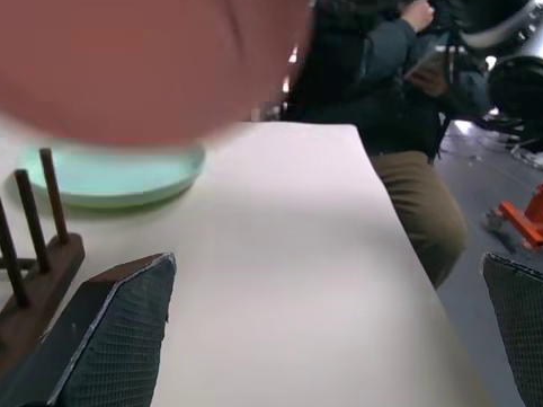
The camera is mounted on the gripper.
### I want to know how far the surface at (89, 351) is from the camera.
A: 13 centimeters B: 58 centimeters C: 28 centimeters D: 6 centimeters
D

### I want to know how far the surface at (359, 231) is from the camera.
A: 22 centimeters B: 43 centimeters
B

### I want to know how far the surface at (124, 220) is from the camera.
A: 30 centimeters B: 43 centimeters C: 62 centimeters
B

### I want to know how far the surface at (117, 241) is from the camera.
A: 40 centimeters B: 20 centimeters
A

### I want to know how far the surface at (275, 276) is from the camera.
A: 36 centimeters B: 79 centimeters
A

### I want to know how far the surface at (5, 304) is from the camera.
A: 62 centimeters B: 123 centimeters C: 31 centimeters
C

